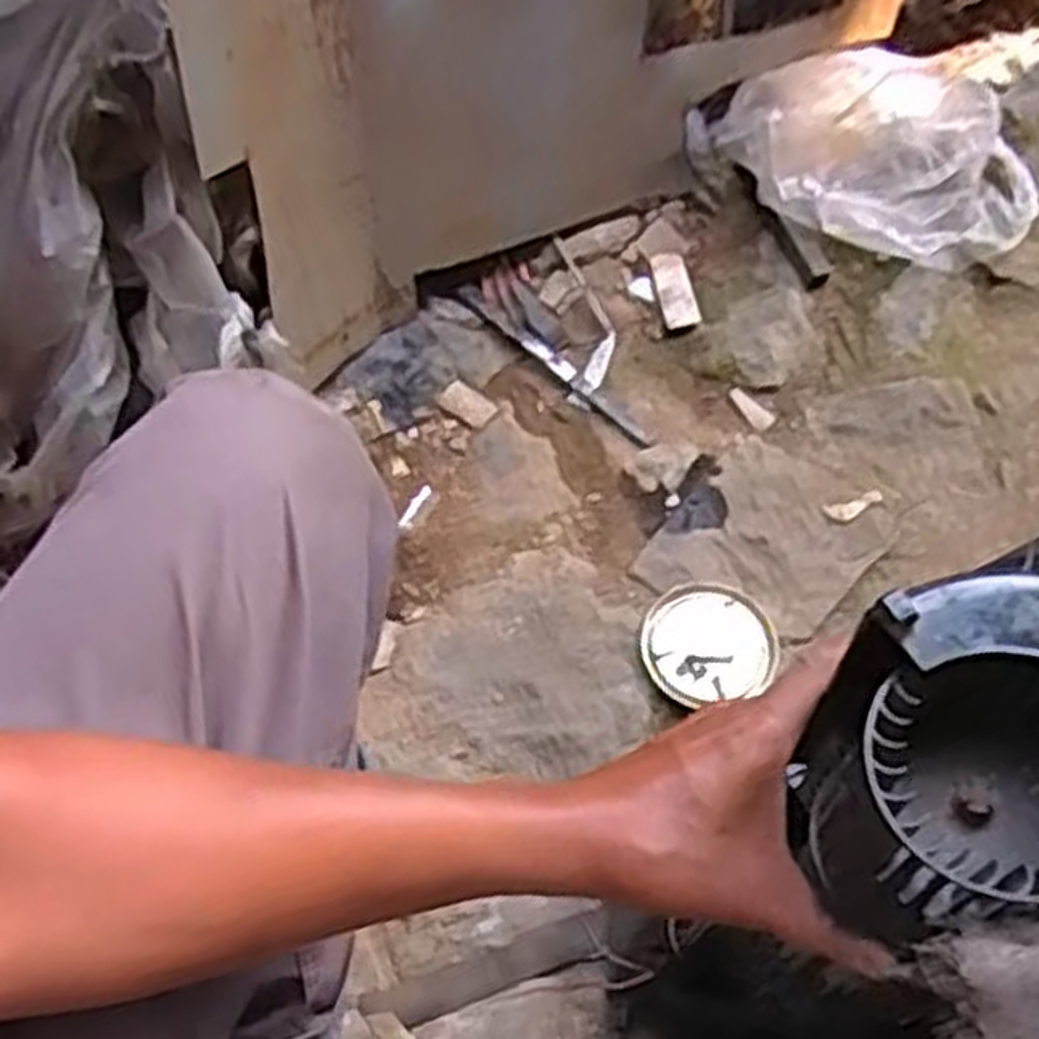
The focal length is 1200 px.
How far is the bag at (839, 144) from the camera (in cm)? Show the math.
Opposite edges: (691, 110), (1030, 229)
True size ≈ 32.8 cm
Size in the image = √((1030 − 691)² + (229 − 110)²) = 359 px
Distance from the camera = focal length × true size / size in the image = 1200 × 32.8 / 359 = 109.6 cm
